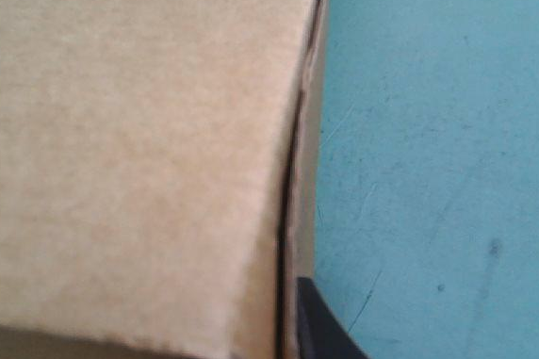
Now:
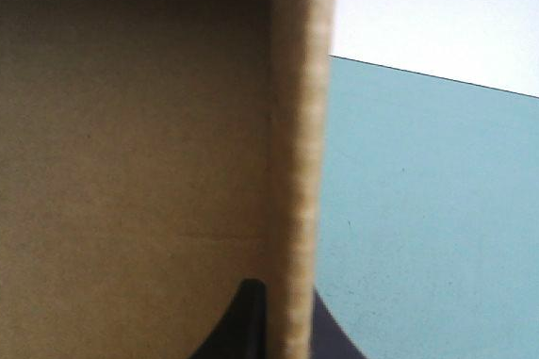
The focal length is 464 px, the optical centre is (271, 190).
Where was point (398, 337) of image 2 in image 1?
[531, 181]
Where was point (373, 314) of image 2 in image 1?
[491, 149]
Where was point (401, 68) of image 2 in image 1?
out of view
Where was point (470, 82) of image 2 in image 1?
out of view
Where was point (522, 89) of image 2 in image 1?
out of view
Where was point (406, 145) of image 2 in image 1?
out of view
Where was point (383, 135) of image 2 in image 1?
out of view
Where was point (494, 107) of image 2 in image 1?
out of view
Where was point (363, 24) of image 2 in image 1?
out of view
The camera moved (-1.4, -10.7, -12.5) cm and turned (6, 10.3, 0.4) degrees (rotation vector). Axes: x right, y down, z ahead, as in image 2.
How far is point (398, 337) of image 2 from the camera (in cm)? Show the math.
In image 1: (531, 181)
Lens distortion: small
With the camera's turn undone = (531, 181) rotated by (-6, -10.3, -0.4) degrees = (431, 227)
Disparity in y = 227 - 337 = -110 px
Pixels from centre = 227 - 190 = 37 px
Depth = (focal length * move down - pixels from centre * move ahead) / disparity = (464 * (-10.7) - 37 * (-12.5)) / (-110) = (-4964.8 - (-462.5)) / (-110) = -4502.3 / (-110) = 40.9 cm
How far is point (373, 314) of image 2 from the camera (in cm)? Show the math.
In image 1: (491, 149)
Lens distortion: small
With the camera's turn undone = (491, 149) rotated by (-6, -10.3, -0.4) degrees = (395, 198)
Disparity in y = 198 - 314 = -116 px
Pixels from centre = 198 - 190 = 8 px
Depth = (focal length * move down - pixels from centre * move ahead) / disparity = (464 * (-10.7) - 8 * (-12.5)) / (-116) = (-4964.8 - (-100)) / (-116) = -4864.8 / (-116) = 41.9 cm
